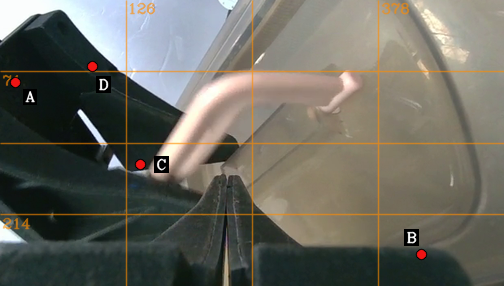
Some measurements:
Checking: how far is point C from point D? Around 2.5 in.
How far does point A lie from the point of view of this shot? 6.0 in.
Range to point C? Roughly 8.3 in.
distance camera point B Maybe 1.3 in.
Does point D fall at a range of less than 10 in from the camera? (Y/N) Y
